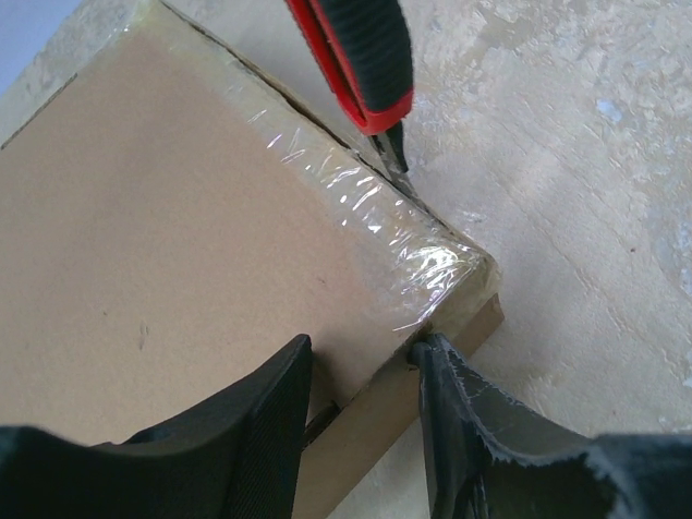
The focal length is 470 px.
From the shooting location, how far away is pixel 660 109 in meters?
0.195

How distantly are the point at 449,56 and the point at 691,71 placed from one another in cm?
12.0

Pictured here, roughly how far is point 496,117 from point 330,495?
7.40 inches

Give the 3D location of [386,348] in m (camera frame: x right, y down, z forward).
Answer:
(0.012, 0.027, 0.140)

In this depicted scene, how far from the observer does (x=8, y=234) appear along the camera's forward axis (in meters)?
0.237

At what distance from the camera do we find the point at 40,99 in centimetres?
42.9

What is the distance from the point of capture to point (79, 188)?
0.755 ft

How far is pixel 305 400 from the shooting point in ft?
0.410

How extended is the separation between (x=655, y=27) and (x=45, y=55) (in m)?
0.497

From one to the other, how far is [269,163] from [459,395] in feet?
0.418

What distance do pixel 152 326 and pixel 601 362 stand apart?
16.9 centimetres

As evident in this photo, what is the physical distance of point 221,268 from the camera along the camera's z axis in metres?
0.177

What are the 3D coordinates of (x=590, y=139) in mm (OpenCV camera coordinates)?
(112, -56, 204)

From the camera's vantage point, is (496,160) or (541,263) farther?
(496,160)

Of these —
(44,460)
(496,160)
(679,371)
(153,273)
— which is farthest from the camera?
(496,160)

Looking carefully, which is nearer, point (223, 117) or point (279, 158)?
point (279, 158)

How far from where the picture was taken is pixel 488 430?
0.239 ft

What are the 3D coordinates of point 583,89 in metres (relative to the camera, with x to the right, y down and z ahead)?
(0.115, -0.082, 0.215)

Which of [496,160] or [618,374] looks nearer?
[618,374]

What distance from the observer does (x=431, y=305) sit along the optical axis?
0.456ft

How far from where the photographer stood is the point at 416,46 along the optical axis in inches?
10.69

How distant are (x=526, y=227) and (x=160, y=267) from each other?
0.153 metres

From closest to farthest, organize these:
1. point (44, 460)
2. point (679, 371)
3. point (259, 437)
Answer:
point (44, 460), point (259, 437), point (679, 371)
